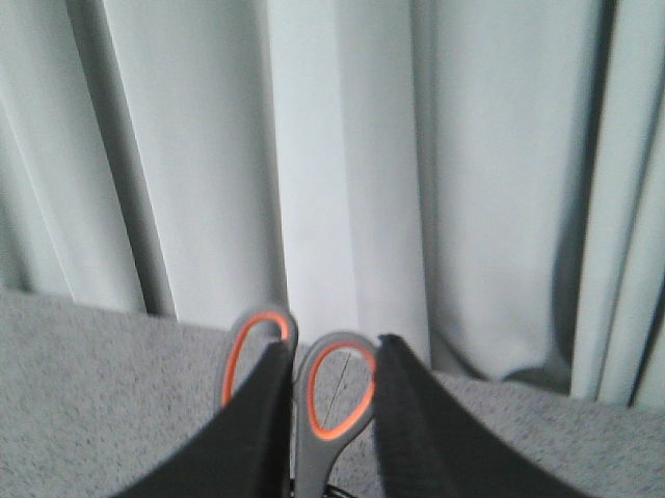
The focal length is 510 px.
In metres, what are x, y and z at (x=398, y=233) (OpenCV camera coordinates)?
(0.048, -0.003, 0.393)

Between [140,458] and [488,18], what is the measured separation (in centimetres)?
38.4

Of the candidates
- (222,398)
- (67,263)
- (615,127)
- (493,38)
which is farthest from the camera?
(67,263)

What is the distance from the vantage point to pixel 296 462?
22.5 cm

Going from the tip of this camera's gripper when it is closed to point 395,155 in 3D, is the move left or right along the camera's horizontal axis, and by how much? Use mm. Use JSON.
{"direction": "right", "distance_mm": 42}

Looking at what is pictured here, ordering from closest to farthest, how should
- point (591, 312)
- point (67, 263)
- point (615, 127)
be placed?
point (615, 127) → point (591, 312) → point (67, 263)

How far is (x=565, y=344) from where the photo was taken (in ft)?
1.416

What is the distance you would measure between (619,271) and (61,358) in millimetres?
455

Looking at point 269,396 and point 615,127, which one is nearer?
point 269,396

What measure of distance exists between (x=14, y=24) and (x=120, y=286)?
9.48 inches

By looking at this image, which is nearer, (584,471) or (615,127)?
(615,127)

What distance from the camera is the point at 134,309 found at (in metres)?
0.514

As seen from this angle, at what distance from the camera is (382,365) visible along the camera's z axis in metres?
0.097

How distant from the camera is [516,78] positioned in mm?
351

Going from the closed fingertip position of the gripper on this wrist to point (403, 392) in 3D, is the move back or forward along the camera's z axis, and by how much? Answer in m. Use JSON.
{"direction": "back", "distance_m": 0.032}

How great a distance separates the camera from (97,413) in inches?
15.55

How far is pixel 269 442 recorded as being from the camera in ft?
0.243

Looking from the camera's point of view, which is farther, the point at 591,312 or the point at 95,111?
the point at 95,111

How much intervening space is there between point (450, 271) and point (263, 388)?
370 mm

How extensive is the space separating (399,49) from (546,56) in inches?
3.78

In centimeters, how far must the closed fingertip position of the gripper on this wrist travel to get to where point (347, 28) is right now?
25.7

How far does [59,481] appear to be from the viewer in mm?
342

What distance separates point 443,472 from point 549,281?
1.262 ft

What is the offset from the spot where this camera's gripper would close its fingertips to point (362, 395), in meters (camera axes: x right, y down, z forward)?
(0.020, 0.096, 0.297)

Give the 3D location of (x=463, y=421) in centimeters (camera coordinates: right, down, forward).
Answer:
(1.9, 2.8, 7.7)

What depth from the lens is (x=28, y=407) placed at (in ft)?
1.310

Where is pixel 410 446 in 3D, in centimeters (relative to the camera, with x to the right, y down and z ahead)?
(1.1, 2.9, 7.2)
